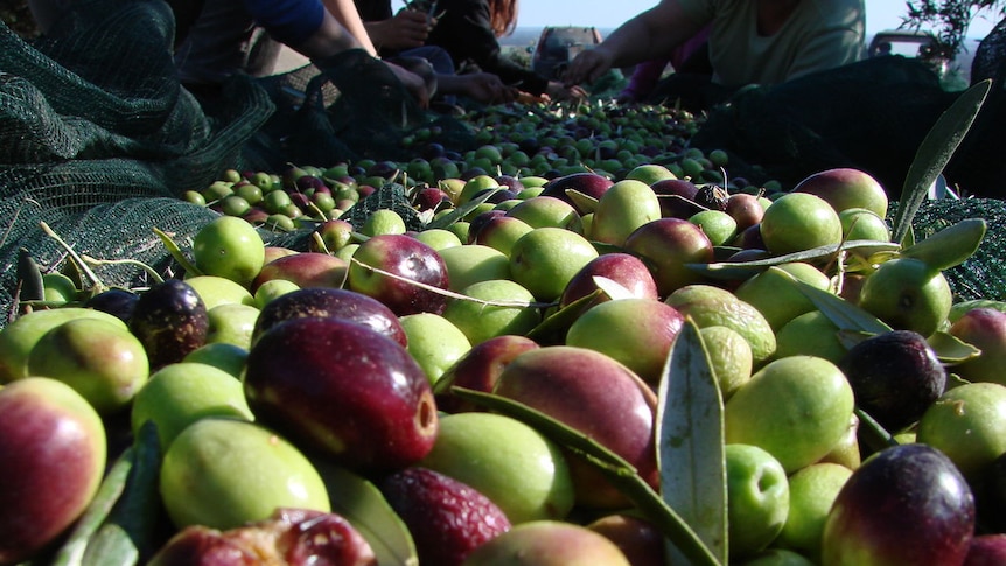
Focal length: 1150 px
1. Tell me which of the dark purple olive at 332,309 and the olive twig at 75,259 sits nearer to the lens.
The dark purple olive
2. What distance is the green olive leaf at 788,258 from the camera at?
About 207 millimetres
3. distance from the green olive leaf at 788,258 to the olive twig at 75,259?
About 131 millimetres
